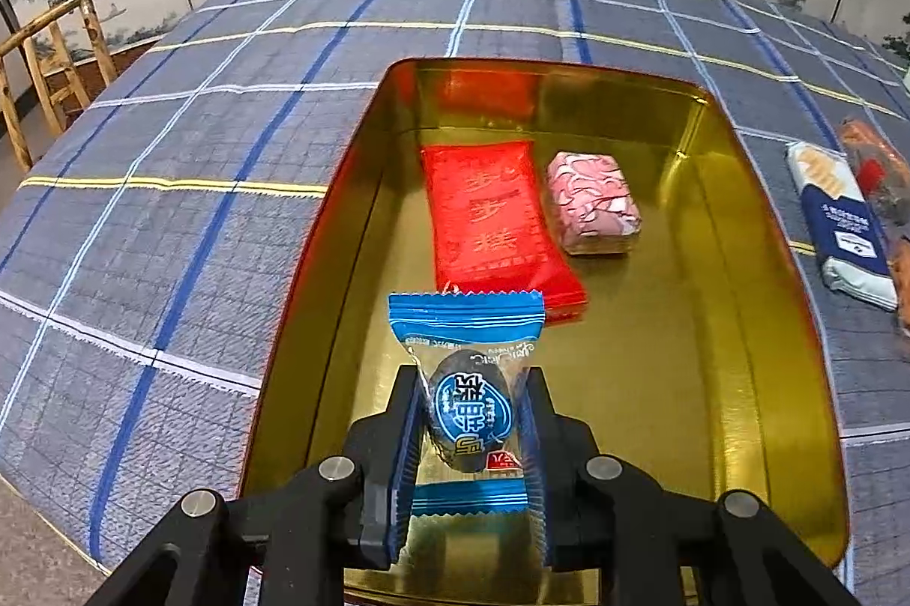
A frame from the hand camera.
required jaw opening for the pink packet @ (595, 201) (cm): 3.5
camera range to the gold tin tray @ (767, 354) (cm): 15.5
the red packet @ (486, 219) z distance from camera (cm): 20.2
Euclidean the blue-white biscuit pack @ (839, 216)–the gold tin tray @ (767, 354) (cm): 12.8
